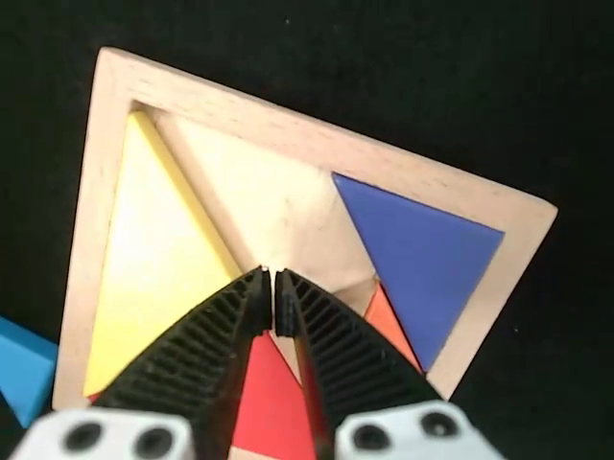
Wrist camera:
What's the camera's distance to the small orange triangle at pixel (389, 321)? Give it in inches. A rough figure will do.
5
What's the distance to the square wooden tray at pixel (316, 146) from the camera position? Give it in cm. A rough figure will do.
12
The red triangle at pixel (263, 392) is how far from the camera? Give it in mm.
139
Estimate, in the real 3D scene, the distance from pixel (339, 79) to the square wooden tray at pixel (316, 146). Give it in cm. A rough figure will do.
2
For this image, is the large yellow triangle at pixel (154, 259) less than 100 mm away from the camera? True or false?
False.
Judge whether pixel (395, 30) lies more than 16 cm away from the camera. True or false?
False.
